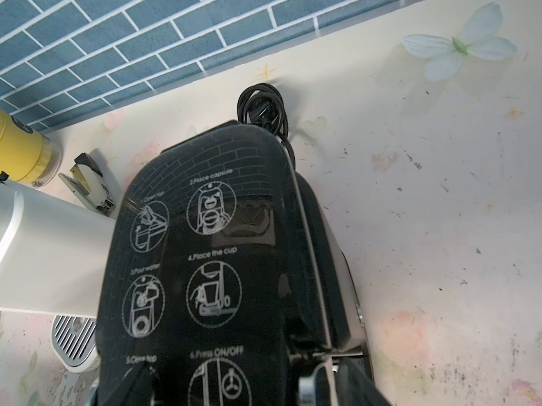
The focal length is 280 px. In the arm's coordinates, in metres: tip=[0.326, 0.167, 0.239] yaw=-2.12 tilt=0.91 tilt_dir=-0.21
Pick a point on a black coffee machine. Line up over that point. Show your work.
Black coffee machine: at (231, 339)
Where the gripper would land: (238, 371)
Gap right in the picture ≈ 0.002 m
Gap up in the picture ≈ 0.010 m
Picture right, in the arm's axes = (cos(yaw), sin(yaw)) = (cos(-2.12), sin(-2.12)) = (-0.522, -0.853)
Picture up, in the arm's axes = (-sin(yaw), cos(yaw)) = (0.853, -0.522)
Move = gap right × picture right + gap up × picture up = 0.002 × (-0.522, -0.853) + 0.010 × (0.853, -0.522) = (0.007, -0.007) m
Target = tip + move = (0.326, 0.167) + (0.007, -0.007) = (0.333, 0.160) m
Length of the move = √(0.007² + (-0.007)²) = 0.010 m
Lined up already (within 0.02 m)? 0.010 < 0.02, so yes
